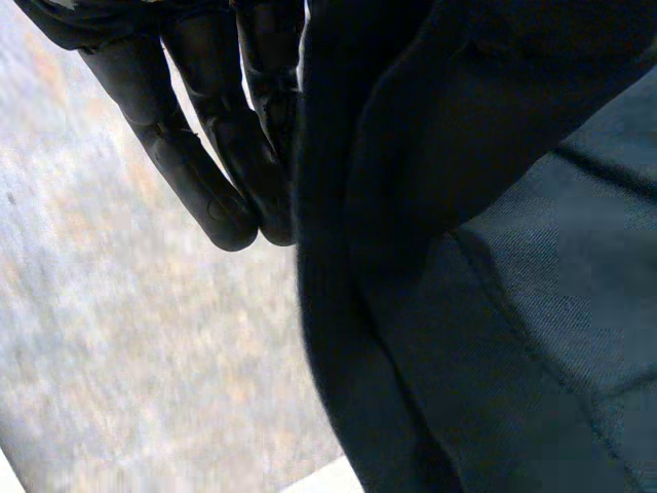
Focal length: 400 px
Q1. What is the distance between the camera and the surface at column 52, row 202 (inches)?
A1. 18.1 inches.

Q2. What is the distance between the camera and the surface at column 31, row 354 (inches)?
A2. 18.1 inches.

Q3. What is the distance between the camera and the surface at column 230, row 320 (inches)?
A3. 19.9 inches.

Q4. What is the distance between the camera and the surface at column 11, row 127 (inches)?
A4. 17.7 inches.

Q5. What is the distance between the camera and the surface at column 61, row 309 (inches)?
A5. 18.3 inches.

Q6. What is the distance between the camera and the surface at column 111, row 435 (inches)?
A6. 18.9 inches.

